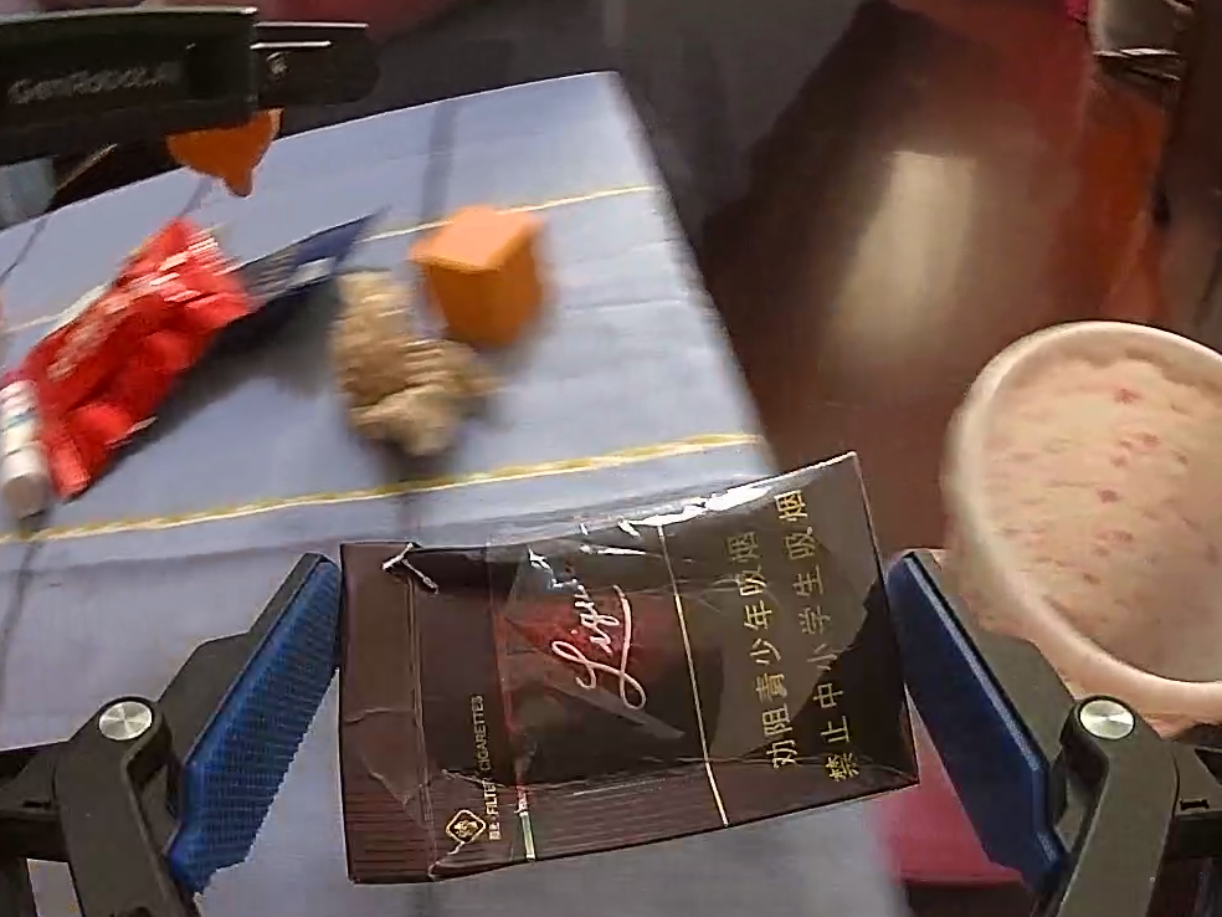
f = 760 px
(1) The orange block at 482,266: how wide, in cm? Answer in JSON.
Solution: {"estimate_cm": 4.3}
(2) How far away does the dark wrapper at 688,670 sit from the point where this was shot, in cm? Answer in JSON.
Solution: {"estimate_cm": 10.2}
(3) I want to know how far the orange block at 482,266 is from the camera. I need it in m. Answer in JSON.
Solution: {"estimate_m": 0.257}
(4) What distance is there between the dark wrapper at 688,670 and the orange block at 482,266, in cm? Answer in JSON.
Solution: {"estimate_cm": 18.1}
